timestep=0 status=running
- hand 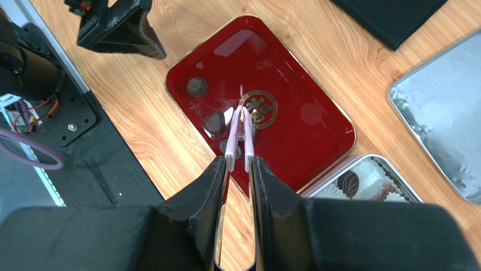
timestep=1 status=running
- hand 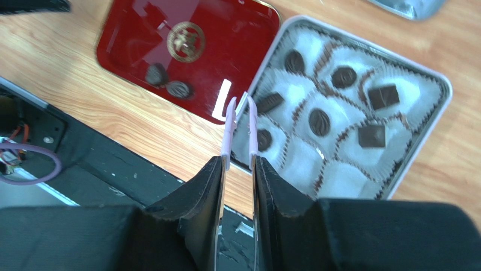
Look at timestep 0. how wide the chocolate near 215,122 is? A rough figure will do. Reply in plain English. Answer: About 3 cm.
